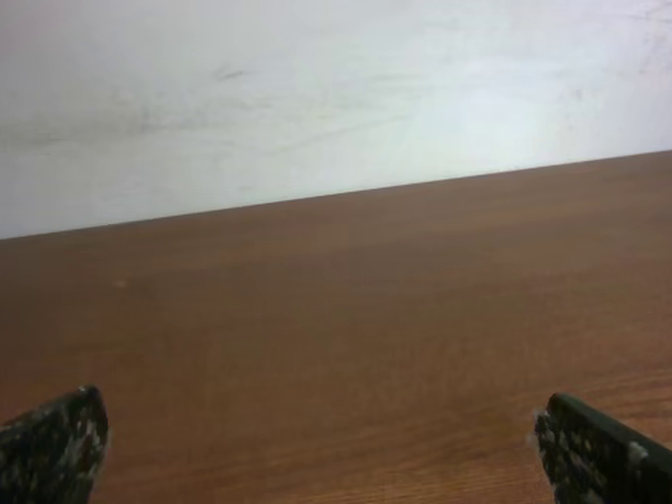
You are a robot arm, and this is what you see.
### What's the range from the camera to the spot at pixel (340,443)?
28.8 cm

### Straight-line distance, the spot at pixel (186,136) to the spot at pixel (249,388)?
36.6 cm

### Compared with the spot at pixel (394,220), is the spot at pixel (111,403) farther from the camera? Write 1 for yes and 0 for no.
0

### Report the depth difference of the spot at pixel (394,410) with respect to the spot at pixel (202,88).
-24.3 cm

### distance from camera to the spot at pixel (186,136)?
57.5 cm

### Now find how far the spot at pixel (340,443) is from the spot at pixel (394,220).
31.2 cm

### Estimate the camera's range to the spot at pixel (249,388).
33.6 cm

